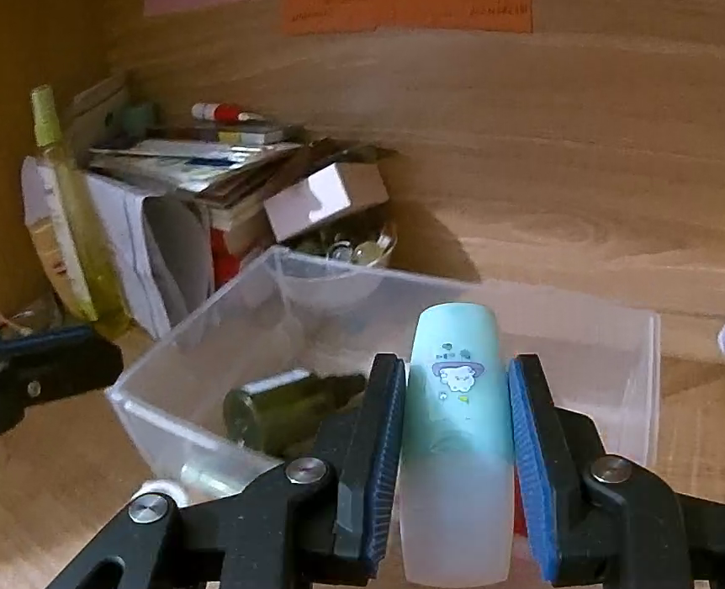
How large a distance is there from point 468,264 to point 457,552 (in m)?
0.345

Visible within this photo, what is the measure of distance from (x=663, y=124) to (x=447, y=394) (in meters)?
0.296

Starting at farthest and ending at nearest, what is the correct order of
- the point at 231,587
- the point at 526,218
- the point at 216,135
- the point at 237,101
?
the point at 237,101 > the point at 216,135 > the point at 526,218 > the point at 231,587

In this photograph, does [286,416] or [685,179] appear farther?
[685,179]

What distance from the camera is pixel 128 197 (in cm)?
34.0

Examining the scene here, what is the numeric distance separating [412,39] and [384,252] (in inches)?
6.38

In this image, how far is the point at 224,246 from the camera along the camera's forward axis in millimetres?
398

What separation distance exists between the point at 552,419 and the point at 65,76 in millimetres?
583

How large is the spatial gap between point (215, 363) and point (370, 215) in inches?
7.17

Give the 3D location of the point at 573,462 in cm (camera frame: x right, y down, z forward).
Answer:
(3.4, 2.9, 7.9)

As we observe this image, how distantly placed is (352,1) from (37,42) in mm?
351

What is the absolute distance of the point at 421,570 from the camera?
0.104 m

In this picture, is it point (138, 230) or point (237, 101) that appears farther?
point (237, 101)

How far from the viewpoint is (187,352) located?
297 millimetres

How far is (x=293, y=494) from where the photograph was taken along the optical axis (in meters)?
0.076

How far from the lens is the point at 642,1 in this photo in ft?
0.858

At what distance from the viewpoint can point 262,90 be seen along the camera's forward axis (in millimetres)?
437

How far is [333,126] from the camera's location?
42.2 centimetres

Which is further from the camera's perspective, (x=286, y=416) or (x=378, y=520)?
(x=286, y=416)

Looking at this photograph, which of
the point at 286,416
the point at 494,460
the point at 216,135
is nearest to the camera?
the point at 494,460

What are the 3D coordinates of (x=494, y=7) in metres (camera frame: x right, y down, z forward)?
(0.086, -0.199, 0.312)

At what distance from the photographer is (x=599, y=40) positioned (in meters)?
0.291

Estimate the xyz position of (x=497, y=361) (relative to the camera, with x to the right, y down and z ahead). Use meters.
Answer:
(0.032, 0.016, 0.120)
